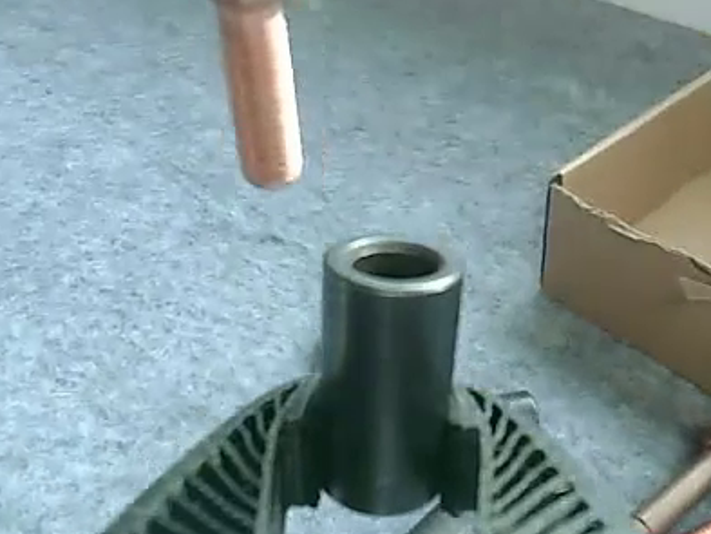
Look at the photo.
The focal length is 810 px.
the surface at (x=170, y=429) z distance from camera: 26.5 centimeters
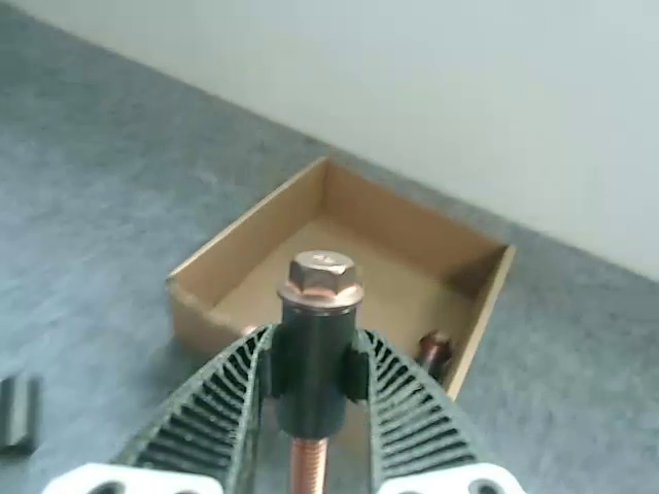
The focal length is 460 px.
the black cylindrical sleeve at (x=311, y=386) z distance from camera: 11.3 centimeters
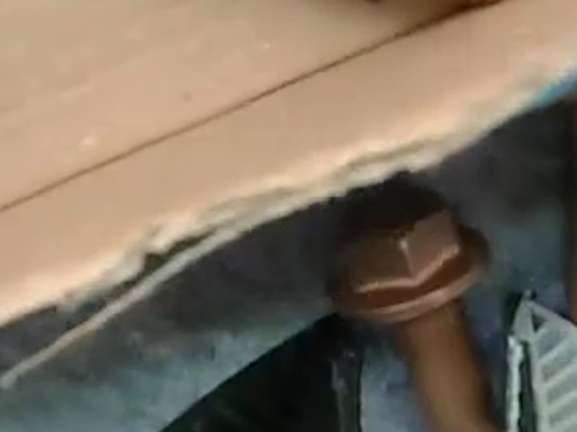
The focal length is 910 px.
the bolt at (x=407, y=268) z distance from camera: 10.3 centimeters
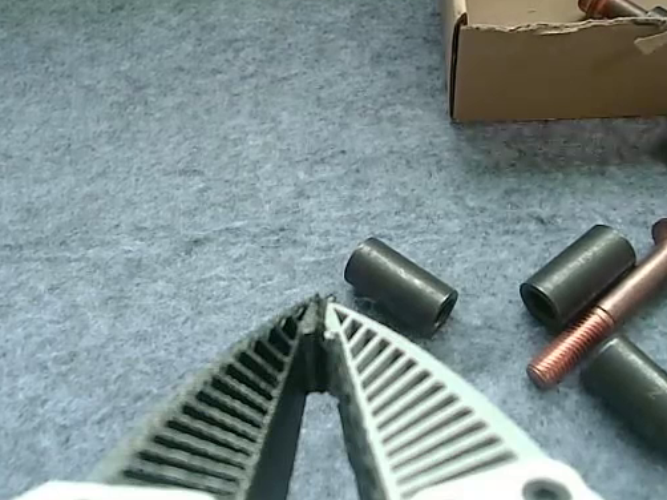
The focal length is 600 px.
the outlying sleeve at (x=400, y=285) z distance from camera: 18.9 centimeters
